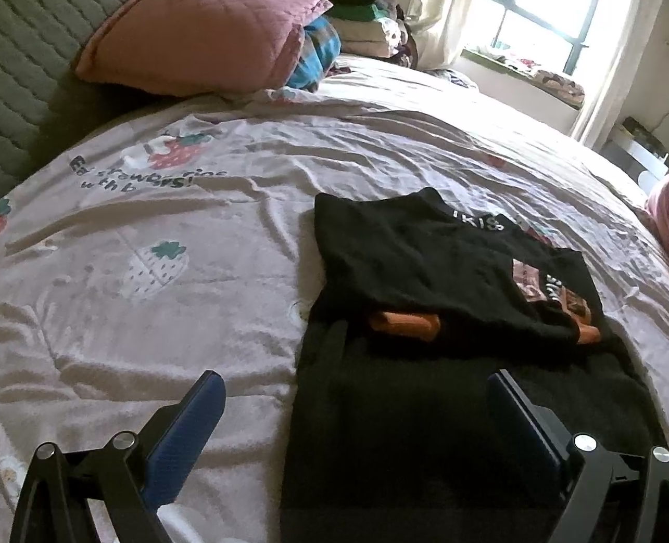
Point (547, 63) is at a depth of 2328 mm.
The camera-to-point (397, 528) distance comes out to 139 mm.
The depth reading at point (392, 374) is 216 mm.
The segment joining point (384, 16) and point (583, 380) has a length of 1948 mm.
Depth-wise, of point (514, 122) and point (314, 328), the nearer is point (314, 328).
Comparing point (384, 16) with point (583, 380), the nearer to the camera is point (583, 380).
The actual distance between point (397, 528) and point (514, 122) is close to 1409 mm.
